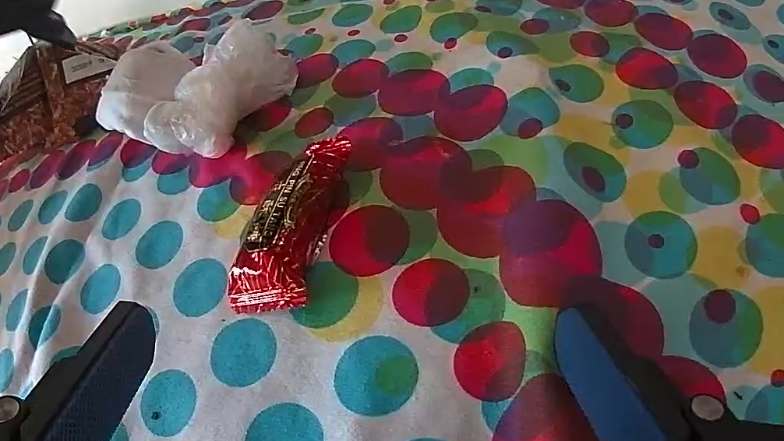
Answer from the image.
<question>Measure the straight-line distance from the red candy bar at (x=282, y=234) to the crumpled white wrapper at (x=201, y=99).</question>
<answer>0.075 m</answer>
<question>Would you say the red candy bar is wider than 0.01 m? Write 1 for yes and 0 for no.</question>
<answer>1</answer>
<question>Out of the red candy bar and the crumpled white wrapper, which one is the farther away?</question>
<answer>The crumpled white wrapper</answer>
